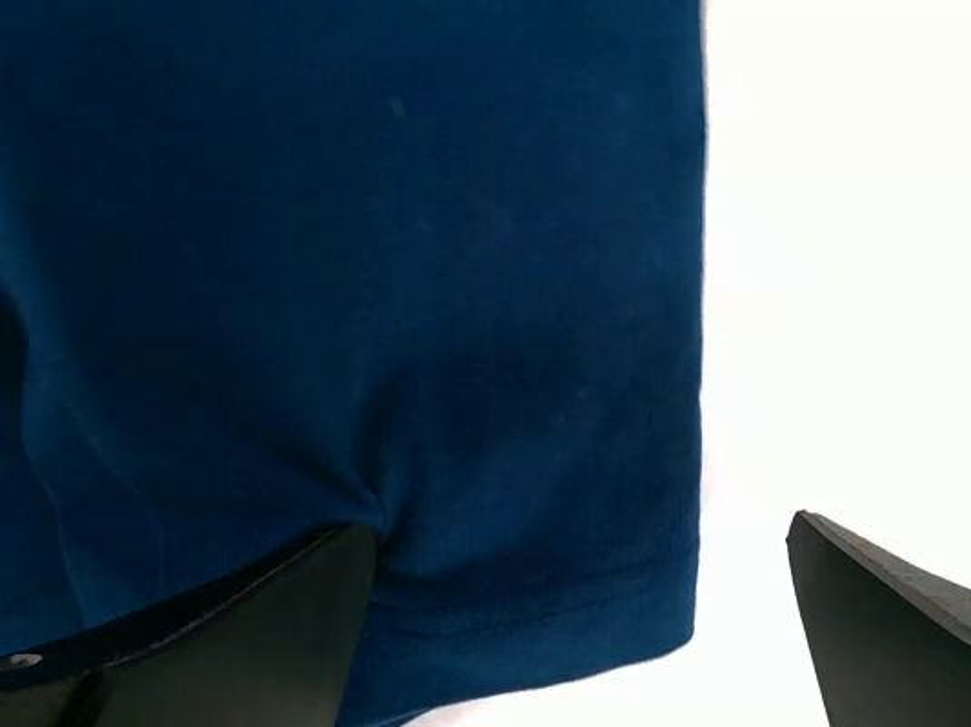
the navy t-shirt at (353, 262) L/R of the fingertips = Left.
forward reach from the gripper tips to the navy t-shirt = 0.031 metres.
